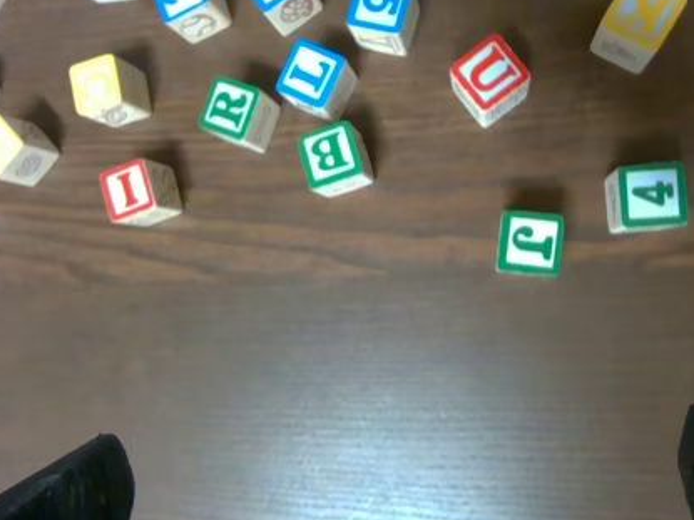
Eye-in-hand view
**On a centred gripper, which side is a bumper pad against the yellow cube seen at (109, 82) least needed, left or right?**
right

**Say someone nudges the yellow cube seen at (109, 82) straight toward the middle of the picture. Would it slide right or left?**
right

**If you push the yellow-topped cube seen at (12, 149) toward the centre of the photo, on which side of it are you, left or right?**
left

